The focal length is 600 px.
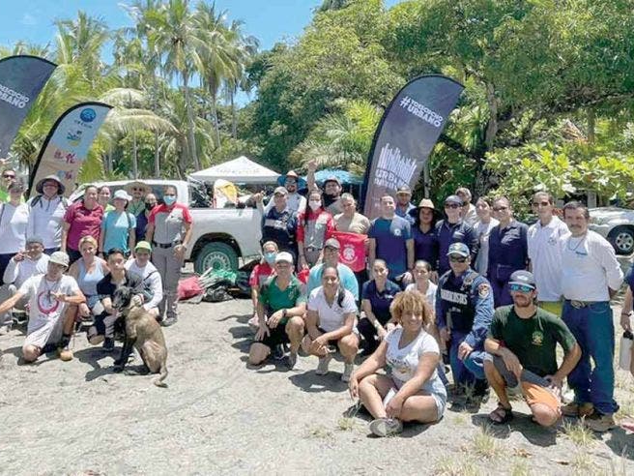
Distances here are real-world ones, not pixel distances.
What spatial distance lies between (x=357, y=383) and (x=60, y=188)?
453 cm

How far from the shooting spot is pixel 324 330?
554 centimetres

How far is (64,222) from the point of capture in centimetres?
677

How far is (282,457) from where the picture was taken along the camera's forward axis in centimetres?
392

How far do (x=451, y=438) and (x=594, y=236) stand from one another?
1.88 metres

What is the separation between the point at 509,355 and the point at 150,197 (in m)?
5.15

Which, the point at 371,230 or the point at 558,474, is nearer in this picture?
the point at 558,474

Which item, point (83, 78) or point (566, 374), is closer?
point (566, 374)

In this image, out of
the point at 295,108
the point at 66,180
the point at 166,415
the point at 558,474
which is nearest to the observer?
the point at 558,474

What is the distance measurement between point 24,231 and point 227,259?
3625 millimetres

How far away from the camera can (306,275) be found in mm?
6750

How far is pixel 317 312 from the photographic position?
5501 mm

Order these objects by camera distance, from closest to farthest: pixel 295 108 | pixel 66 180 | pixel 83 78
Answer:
pixel 66 180, pixel 83 78, pixel 295 108

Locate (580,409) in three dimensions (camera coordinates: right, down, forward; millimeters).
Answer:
(1979, 1293, 4614)

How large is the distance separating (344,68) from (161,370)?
1113 cm

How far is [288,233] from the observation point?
6.95 meters

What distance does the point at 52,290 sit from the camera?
582 centimetres

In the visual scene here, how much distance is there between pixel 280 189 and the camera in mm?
6858

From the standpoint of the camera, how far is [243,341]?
22.1ft

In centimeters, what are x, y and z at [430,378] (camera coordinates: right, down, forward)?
(83, 104, 445)

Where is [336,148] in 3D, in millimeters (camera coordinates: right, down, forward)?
(650, -2997, 20051)

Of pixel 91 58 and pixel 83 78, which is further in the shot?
pixel 91 58

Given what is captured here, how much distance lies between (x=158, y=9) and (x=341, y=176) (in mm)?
18020
